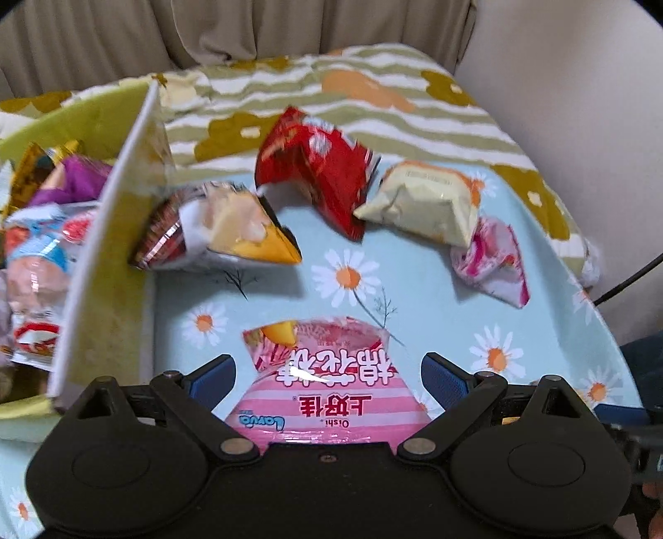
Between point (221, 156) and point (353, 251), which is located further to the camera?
point (221, 156)

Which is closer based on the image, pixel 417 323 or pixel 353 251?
pixel 417 323

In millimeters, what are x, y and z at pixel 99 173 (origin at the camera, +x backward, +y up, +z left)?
(-205, 102, 204)

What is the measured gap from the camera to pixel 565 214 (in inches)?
25.53

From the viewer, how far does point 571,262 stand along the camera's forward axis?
1.890ft

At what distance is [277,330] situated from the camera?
0.637 feet

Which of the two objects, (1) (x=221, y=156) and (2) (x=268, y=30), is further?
(2) (x=268, y=30)

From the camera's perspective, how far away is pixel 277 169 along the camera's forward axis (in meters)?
0.26

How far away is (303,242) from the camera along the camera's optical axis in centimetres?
28.5

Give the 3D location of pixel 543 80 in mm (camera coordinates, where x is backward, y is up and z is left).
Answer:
(-695, 721, -749)

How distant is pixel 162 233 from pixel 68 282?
74 mm

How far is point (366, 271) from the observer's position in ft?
0.90

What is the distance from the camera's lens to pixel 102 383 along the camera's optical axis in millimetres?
80

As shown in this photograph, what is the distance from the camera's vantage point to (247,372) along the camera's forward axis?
0.722 ft

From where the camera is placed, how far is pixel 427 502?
0.04 metres

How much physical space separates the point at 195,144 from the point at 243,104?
21.5 centimetres

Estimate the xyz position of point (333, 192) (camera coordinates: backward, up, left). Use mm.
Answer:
(-268, 85, -4)

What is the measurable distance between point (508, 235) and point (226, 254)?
9.90 inches

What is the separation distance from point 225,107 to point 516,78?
41.35 inches

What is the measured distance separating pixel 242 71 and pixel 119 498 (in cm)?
114.4

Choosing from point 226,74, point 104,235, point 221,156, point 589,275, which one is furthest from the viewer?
point 226,74

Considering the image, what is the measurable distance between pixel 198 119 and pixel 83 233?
2.377 ft

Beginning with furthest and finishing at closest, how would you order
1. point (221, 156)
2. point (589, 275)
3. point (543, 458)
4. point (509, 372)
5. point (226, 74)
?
point (226, 74), point (589, 275), point (221, 156), point (509, 372), point (543, 458)
